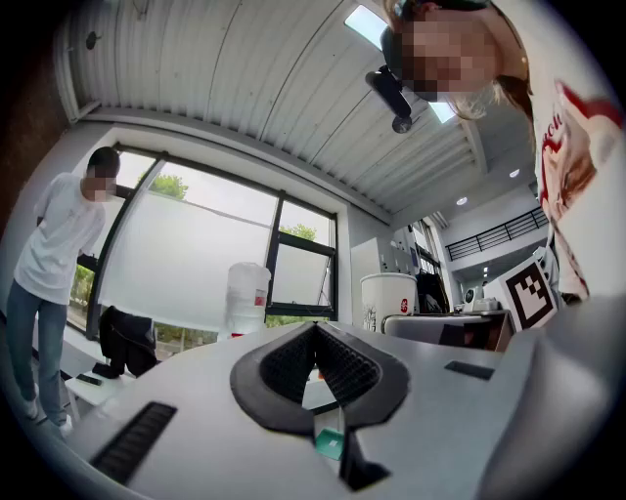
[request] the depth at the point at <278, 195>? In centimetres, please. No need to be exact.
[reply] Roughly 196 cm.
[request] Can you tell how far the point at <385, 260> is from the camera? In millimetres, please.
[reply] Roughly 1523 mm from the viewpoint.
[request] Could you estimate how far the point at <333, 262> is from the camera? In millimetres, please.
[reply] Depth: 2053 mm.
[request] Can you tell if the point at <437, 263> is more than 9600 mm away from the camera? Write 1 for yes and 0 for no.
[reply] 0
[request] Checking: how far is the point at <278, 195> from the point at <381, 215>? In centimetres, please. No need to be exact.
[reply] About 188 cm.
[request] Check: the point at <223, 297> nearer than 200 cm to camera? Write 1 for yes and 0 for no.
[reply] 1
